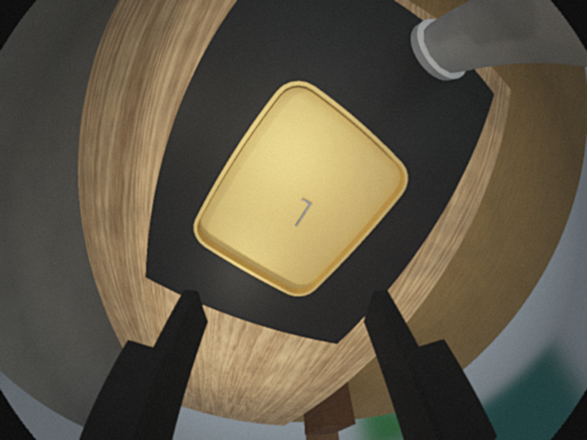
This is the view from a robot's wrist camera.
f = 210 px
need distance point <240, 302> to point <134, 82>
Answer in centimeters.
37.1 cm

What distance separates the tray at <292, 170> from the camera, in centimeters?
23.7 cm

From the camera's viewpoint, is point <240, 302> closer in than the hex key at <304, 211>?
no

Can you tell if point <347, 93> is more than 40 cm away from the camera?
no

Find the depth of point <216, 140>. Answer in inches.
8.8 in

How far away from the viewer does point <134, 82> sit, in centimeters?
18.2 cm

